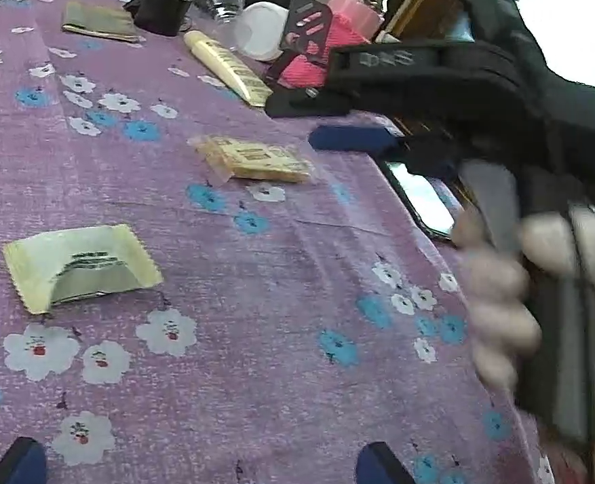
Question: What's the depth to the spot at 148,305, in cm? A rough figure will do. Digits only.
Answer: 16

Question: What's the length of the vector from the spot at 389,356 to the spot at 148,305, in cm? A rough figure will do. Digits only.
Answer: 13

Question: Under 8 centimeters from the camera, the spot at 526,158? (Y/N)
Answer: N

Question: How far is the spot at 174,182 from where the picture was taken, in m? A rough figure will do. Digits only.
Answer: 0.23

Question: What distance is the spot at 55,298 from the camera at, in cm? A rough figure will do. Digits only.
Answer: 13

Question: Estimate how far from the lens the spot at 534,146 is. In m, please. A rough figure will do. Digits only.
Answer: 0.14

